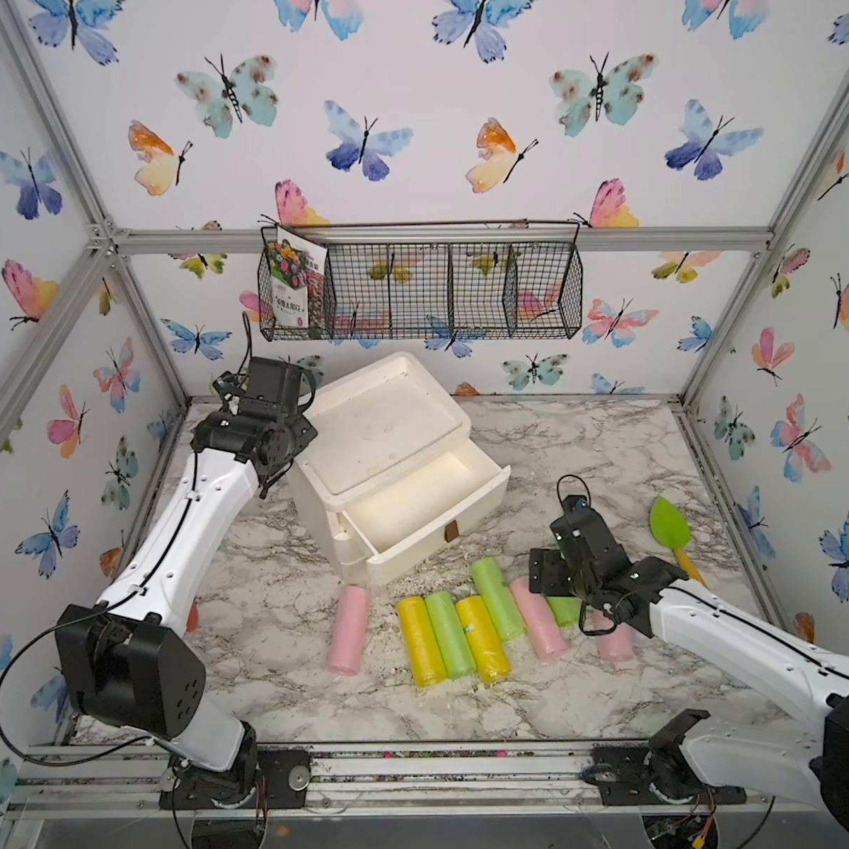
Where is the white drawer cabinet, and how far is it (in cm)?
(390, 461), 81.2 cm
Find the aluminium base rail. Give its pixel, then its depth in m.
(601, 784), 0.743 m
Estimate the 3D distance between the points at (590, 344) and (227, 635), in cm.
92.8
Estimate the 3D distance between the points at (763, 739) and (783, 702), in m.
0.11
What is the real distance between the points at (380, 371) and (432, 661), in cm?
47.5
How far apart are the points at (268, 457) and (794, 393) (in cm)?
90.1
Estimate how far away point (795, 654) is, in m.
0.47
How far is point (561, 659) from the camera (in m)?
0.86
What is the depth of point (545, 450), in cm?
114.2
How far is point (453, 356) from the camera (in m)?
1.19
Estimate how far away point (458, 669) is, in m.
0.82
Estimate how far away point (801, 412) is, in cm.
91.3
